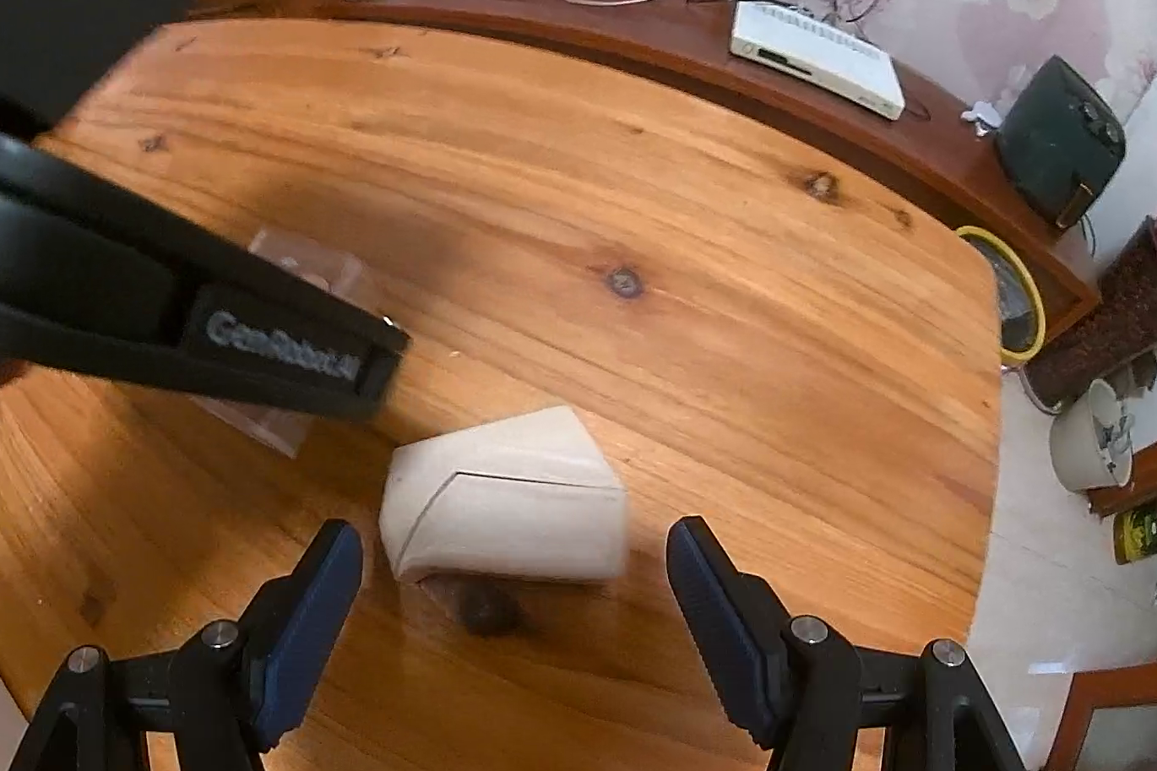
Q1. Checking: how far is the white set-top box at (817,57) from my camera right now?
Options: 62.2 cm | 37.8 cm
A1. 62.2 cm

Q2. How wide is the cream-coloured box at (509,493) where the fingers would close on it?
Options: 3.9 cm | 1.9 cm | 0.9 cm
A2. 3.9 cm

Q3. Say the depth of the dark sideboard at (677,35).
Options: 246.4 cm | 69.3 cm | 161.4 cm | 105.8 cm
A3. 69.3 cm

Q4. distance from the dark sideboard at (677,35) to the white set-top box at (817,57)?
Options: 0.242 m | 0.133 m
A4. 0.242 m

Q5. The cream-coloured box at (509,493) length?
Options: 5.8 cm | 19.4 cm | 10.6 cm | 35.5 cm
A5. 5.8 cm

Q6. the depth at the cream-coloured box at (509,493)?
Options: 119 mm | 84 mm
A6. 119 mm

